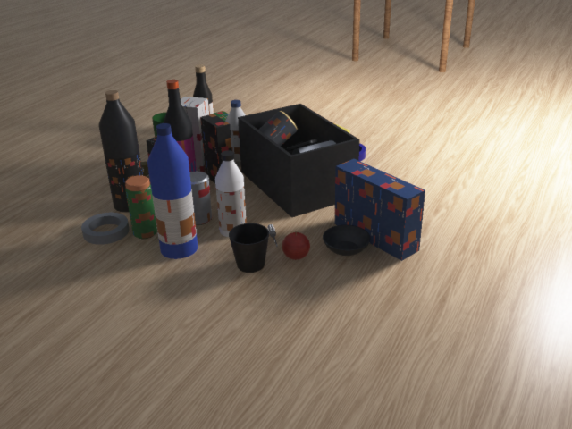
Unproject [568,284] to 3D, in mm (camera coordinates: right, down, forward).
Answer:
(601, 149, 1356)

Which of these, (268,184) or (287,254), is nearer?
(287,254)

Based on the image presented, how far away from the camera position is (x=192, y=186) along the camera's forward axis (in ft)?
5.048

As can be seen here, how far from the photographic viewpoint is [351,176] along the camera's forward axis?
58.09 inches

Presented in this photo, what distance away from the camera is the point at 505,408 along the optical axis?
42.05 inches

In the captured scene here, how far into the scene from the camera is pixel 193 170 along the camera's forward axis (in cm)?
174.3

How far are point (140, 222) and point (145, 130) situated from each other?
2.262ft

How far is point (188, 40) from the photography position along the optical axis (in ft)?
10.091

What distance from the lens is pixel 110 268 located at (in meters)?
1.446

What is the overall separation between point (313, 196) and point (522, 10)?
243.0cm

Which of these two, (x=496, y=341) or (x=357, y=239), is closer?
(x=496, y=341)

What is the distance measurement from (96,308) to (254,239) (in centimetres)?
37.2

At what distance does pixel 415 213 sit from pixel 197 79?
904 millimetres

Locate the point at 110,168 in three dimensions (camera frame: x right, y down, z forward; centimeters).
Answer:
(-44.2, -11.6, 160.7)

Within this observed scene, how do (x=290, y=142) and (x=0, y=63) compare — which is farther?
(x=0, y=63)

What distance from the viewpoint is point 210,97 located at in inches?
78.97

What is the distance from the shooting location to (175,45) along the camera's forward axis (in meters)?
3.013
